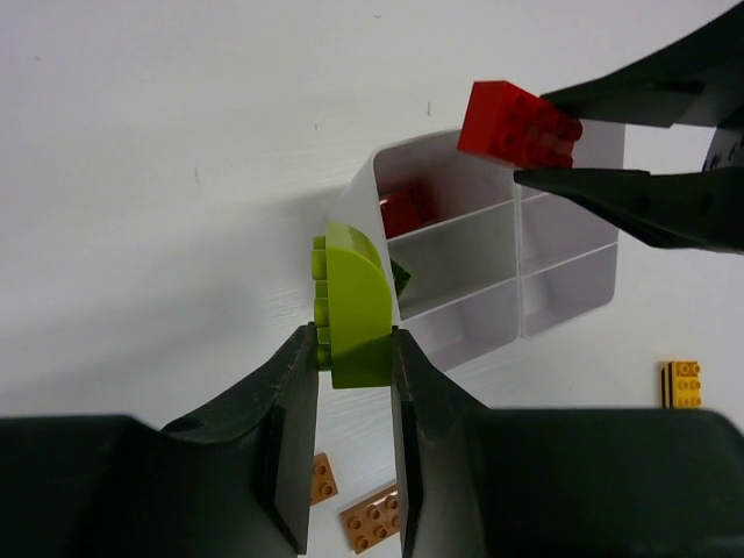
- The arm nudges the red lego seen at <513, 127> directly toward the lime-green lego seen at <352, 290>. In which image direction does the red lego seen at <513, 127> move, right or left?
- left
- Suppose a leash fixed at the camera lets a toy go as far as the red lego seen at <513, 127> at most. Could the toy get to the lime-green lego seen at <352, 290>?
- yes
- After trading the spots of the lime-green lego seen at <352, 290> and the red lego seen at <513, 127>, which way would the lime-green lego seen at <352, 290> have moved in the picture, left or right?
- right
